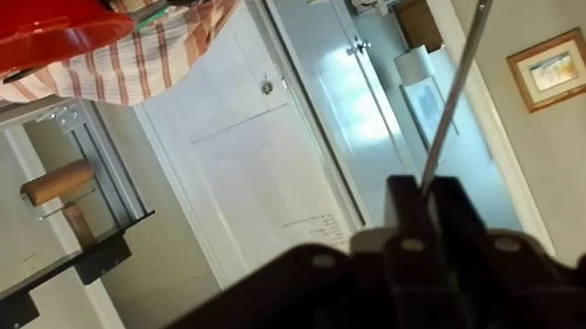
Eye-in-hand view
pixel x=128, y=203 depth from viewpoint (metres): 1.08
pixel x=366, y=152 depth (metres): 3.57
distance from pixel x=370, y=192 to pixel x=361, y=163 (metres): 0.17
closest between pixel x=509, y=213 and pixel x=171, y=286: pixel x=509, y=213
